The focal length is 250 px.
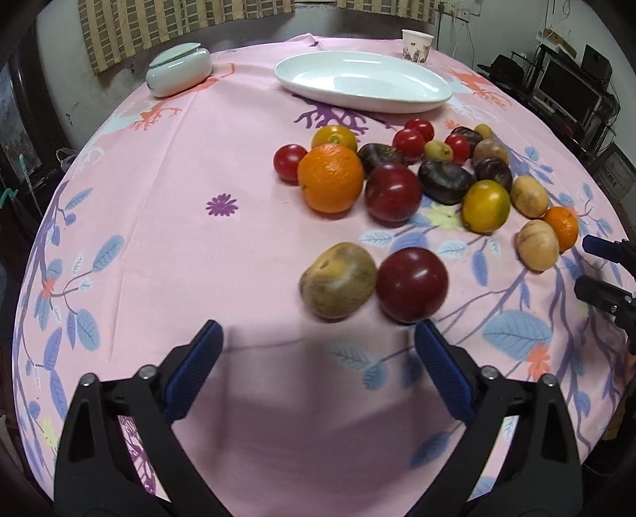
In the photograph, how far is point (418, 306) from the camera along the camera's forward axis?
0.108 metres

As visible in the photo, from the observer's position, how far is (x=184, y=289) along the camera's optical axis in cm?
13.6

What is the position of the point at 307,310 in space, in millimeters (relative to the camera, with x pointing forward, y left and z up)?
(131, 6, -32)

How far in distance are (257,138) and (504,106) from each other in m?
0.447

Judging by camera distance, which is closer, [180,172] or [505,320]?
[505,320]

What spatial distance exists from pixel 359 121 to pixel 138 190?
23.1 cm

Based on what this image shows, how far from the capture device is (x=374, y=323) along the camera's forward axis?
12.6 cm

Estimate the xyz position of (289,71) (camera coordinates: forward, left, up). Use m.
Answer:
(0.289, 0.041, 0.267)

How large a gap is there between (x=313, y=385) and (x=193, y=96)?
418 millimetres

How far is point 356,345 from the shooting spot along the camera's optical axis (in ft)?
0.394

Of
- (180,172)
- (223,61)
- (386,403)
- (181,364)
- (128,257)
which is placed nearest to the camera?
(181,364)

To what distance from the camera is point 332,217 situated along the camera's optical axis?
0.549 feet

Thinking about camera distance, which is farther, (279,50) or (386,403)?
(279,50)

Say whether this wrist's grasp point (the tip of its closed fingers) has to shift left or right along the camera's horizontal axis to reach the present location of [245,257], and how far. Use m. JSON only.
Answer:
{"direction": "left", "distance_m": 0.046}

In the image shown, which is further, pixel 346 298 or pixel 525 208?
pixel 525 208

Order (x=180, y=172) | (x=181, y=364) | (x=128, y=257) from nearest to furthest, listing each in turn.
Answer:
(x=181, y=364)
(x=128, y=257)
(x=180, y=172)

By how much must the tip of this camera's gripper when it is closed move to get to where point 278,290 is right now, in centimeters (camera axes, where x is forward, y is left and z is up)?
(0.8, 2.3, 1.3)

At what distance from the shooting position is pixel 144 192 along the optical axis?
0.181 metres

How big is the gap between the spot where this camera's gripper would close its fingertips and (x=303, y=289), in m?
0.021

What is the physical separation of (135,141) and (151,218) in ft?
0.559

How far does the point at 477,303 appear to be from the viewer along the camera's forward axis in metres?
0.127

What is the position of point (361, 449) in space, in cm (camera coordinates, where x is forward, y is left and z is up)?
(9.1, -2.2, -9.9)

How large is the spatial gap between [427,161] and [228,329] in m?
0.185

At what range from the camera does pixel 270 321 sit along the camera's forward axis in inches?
5.03

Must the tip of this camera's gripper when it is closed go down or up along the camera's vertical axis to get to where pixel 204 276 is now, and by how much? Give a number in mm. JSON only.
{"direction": "up", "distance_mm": 20}

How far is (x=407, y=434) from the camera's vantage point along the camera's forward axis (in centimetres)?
9.4

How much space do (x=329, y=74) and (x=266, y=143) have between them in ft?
0.673
